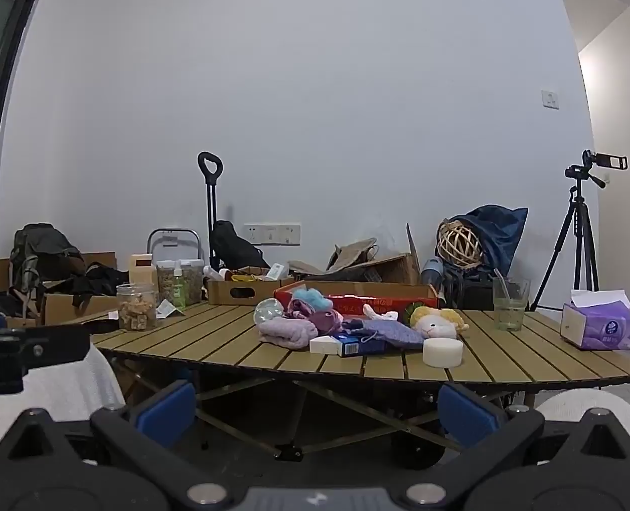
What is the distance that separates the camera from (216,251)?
1.427 metres

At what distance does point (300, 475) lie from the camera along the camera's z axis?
0.961m

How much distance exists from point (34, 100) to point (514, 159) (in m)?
2.711

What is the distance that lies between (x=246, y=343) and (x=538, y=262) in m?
1.376

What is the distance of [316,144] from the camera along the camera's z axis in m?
1.591

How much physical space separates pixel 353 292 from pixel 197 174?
1.100 metres

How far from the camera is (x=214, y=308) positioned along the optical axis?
0.961 meters

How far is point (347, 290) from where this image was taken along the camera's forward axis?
95.0cm

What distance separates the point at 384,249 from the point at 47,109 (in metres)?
2.230

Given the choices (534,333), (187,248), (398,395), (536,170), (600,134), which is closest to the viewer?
(398,395)

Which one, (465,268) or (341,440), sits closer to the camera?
(341,440)

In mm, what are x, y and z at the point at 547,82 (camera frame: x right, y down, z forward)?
(1096, -868, 1396)

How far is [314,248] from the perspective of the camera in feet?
5.267

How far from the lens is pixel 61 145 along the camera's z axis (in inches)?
71.43

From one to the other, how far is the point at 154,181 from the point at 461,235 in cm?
143.5

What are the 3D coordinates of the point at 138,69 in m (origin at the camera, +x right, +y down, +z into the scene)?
(-0.967, -1.061, 1.724)

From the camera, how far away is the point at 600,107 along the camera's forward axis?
6.769 ft

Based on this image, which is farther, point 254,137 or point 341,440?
point 254,137

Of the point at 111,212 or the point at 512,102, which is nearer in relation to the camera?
the point at 512,102

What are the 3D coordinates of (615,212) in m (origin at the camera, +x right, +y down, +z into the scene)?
(1.946, -0.350, 1.839)

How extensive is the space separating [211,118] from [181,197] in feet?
1.329

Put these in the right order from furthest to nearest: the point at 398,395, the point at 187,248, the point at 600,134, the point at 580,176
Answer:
the point at 600,134, the point at 187,248, the point at 580,176, the point at 398,395

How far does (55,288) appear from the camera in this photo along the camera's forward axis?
1223mm
